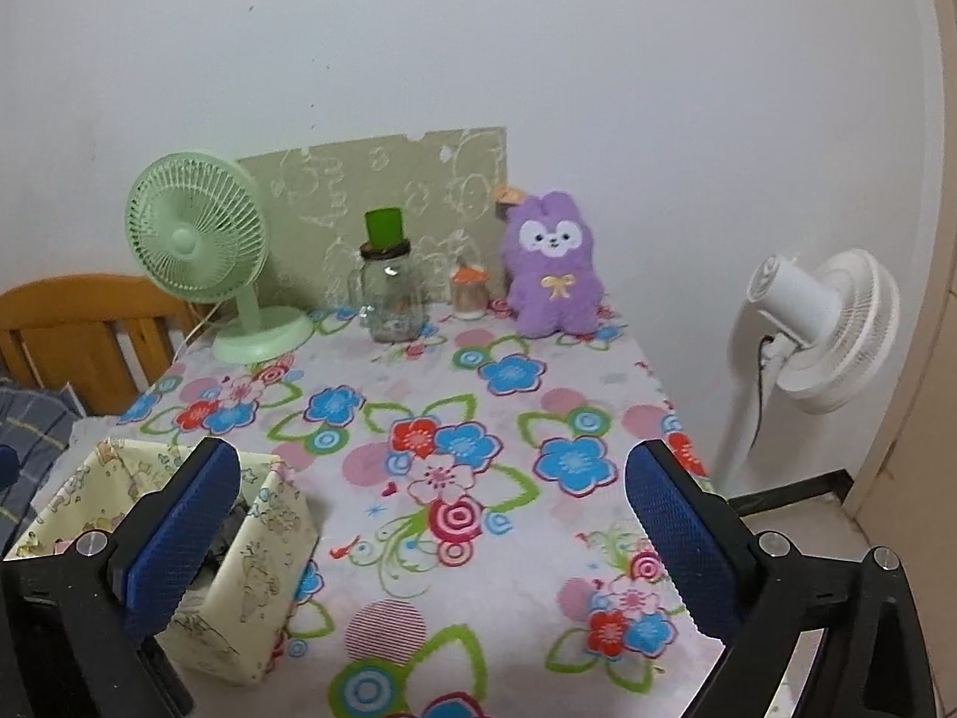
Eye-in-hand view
To head to the box at x=226, y=624, should the purple plush bunny move down or up in the image?
a: down
b: up
Answer: a: down
Is the purple plush bunny thinner than 7.2 inches across?
a: Yes
b: No
Answer: a: Yes
Imagine someone sliding the box at x=226, y=624 over to the purple plush bunny. Right or left, in the image?
a: right
b: left
Answer: a: right
The purple plush bunny is the goal; which way does the box at x=226, y=624 move relative to the camera: farther or closer?
a: closer
b: farther
Answer: b: farther
